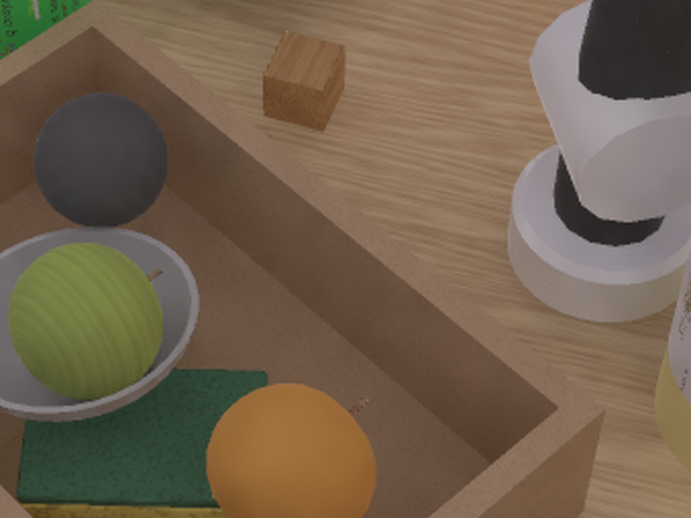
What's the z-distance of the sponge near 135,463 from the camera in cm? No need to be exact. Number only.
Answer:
79
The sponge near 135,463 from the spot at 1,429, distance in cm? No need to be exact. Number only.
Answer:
8
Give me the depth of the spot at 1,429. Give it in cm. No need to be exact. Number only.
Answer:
83
